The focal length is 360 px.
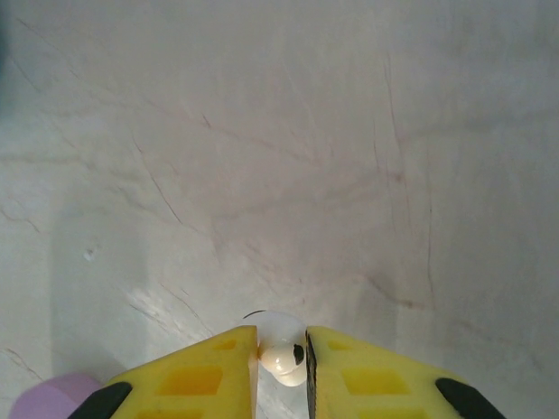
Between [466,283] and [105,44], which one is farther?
[105,44]

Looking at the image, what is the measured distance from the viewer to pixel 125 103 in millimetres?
193

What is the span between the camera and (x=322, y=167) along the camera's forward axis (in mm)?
164

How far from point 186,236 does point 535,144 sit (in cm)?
16.0

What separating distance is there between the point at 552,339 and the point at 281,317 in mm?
115

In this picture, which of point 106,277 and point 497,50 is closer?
point 497,50

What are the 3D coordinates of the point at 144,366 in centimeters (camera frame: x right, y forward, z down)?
(-2.6, 6.9, 3.1)

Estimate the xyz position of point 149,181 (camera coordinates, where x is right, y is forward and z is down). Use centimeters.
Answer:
(-6.8, 18.4, -1.5)

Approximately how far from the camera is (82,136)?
197mm

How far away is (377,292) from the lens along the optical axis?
0.152 m

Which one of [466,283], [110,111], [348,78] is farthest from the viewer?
[110,111]

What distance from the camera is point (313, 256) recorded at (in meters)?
0.160

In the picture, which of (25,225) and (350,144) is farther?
(25,225)

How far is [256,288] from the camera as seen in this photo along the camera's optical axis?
6.48 inches

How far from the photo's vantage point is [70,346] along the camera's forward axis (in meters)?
0.183

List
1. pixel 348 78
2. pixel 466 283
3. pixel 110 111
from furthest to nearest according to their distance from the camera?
1. pixel 110 111
2. pixel 348 78
3. pixel 466 283

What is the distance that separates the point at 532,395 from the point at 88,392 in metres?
0.189

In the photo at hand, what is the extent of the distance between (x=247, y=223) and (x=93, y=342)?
0.335 feet

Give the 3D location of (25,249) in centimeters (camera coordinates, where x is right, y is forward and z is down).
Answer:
(-14.3, 19.7, 2.3)

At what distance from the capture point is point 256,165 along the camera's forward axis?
172 mm

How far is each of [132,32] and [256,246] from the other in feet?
0.463

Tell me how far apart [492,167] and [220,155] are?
12.2 centimetres

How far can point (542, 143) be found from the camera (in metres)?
0.145
